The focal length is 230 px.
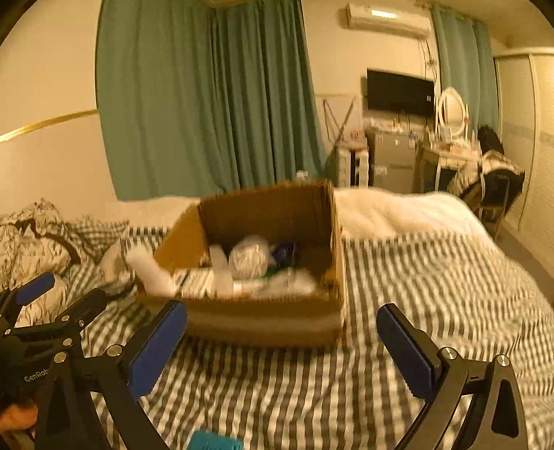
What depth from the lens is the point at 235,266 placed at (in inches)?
14.44

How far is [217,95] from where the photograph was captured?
200.1 centimetres

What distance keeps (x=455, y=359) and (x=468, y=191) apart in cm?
169.7

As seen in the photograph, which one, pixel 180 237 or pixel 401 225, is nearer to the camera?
pixel 180 237

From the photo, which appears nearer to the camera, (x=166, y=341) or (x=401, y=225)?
(x=166, y=341)

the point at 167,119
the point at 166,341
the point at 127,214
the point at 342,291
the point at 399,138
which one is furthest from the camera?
the point at 399,138

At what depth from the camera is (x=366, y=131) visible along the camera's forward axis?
189.4 cm

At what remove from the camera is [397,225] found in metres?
0.45

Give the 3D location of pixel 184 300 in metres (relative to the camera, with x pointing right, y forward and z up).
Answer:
(-0.106, 0.235, -0.085)

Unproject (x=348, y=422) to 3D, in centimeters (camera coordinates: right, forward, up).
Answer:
(7.7, 16.8, -21.4)

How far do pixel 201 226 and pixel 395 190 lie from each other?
1887mm

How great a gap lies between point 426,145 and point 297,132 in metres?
1.31

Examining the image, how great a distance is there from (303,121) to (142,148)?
5.037 ft

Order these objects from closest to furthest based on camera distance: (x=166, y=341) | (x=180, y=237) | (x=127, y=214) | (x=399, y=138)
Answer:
1. (x=166, y=341)
2. (x=180, y=237)
3. (x=127, y=214)
4. (x=399, y=138)

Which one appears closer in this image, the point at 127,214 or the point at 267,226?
the point at 267,226

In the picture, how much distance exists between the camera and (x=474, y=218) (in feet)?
1.65

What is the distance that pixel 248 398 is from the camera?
23.4cm

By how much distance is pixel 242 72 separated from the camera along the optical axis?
1962mm

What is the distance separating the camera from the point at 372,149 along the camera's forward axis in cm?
177.1

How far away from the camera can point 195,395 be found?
0.24m

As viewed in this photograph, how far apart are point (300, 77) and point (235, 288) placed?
2207 mm

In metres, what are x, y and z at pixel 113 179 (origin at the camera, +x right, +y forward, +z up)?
(-0.780, 0.869, 0.229)

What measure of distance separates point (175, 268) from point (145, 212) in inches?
19.05
